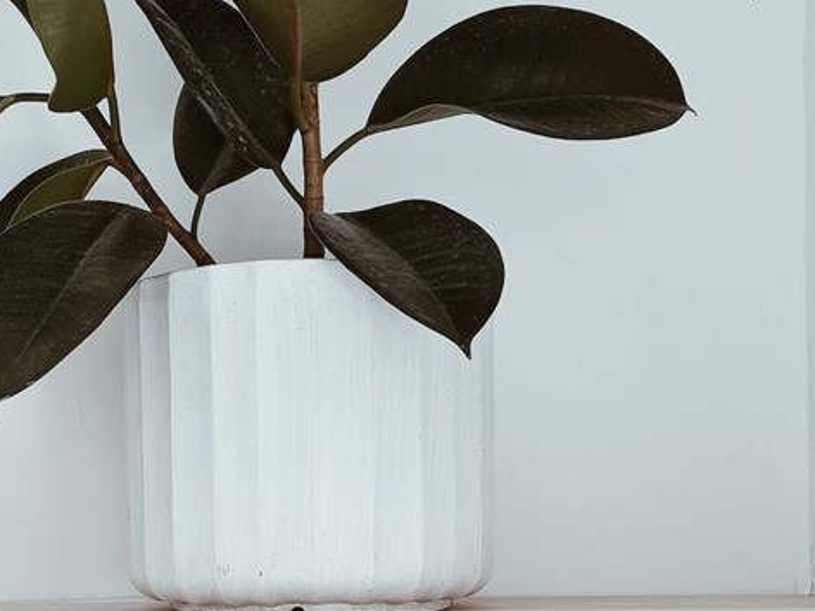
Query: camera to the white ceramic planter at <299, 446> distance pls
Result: I'd estimate 84.9 cm.
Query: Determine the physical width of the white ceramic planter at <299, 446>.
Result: It's about 19.6 cm across.
